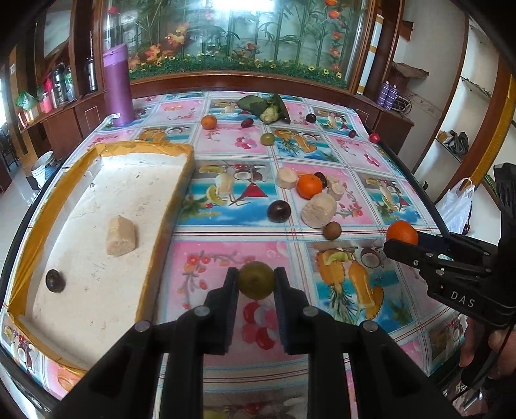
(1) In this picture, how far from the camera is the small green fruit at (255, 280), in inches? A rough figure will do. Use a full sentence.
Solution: From the viewpoint of this photo, the small green fruit at (255, 280) is 4in away.
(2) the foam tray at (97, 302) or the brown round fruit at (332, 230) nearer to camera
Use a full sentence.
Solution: Of the foam tray at (97, 302) and the brown round fruit at (332, 230), the lower depth value goes to the foam tray.
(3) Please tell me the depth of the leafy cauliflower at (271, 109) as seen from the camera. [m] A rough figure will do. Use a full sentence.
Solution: Measured from the camera, the leafy cauliflower at (271, 109) is 0.39m away.
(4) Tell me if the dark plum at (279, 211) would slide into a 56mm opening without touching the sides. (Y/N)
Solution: Y
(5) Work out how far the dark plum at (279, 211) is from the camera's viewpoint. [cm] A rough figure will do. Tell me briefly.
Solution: The dark plum at (279, 211) is at a depth of 22cm.
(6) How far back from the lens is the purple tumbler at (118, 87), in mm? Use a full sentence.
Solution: Measured from the camera, the purple tumbler at (118, 87) is 302mm away.
